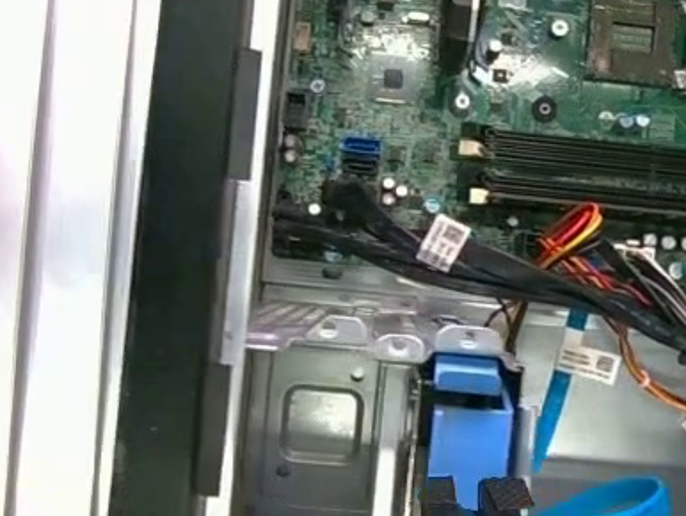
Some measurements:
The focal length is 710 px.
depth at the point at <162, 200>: 170 mm
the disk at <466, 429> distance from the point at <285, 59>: 210 mm
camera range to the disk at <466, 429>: 183 mm
